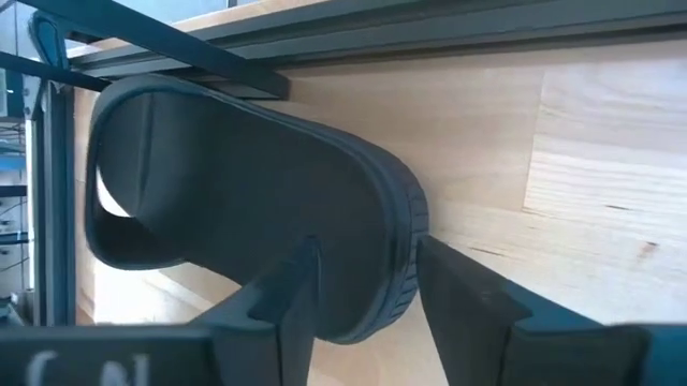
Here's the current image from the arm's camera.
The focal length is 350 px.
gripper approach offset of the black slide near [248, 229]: 2.0 inches
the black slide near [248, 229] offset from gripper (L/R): left: 2.2 inches
